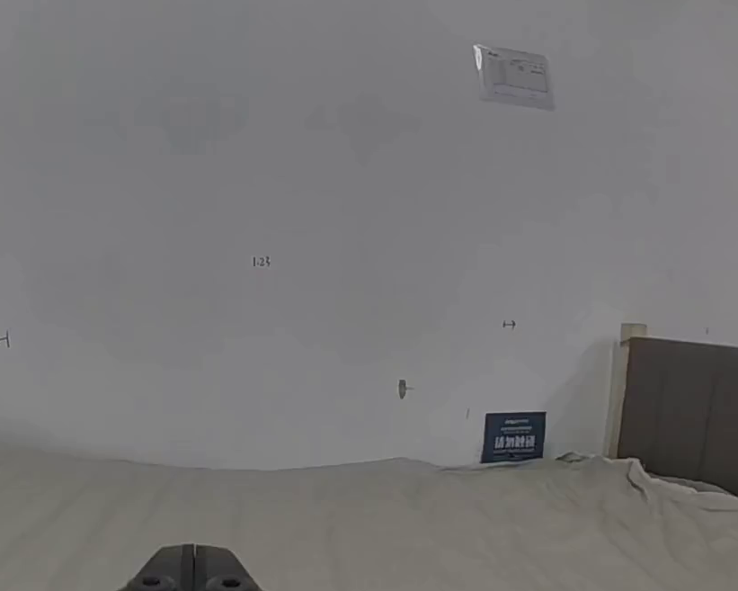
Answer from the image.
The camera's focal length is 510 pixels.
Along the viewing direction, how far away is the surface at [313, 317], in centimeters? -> 114.8 cm
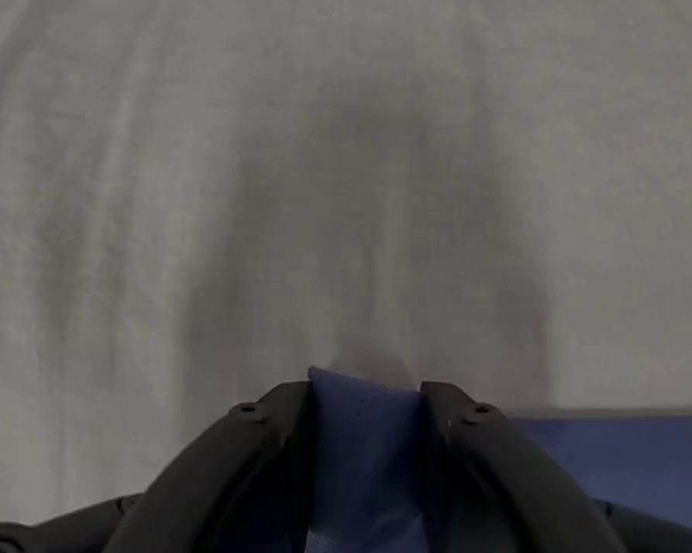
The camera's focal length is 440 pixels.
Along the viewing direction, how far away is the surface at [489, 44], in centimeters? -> 14.4 cm
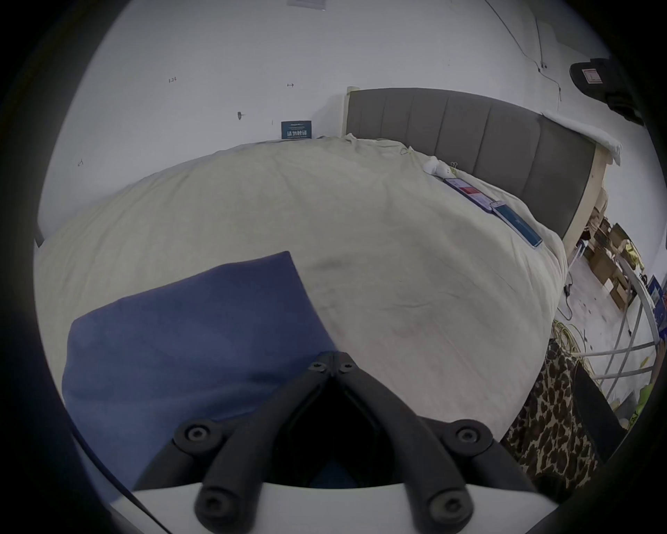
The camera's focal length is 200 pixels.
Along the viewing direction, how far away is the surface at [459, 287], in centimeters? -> 17.9 cm
